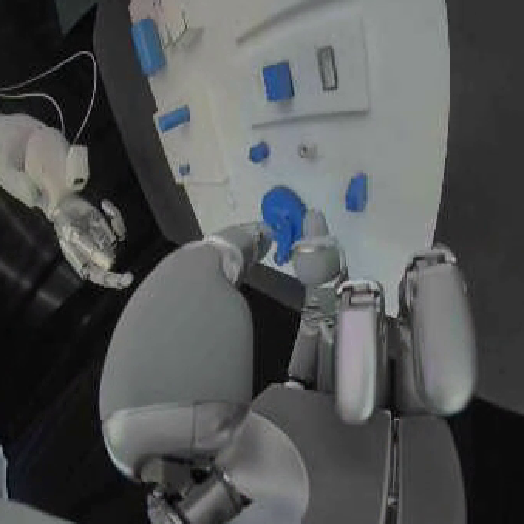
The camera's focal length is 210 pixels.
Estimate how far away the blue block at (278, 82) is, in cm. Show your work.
True size ≈ 2.3 cm
Edge pixels: (275, 63), (281, 100)
Size in the image = √((281 − 275)² + (100 − 63)²) = 37 px
Depth = focal length × true size ÷ size in the image = 210 × 2.3 ÷ 37 = 13.1 cm
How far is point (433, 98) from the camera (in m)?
0.092
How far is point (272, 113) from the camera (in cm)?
16.4
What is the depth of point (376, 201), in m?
0.159
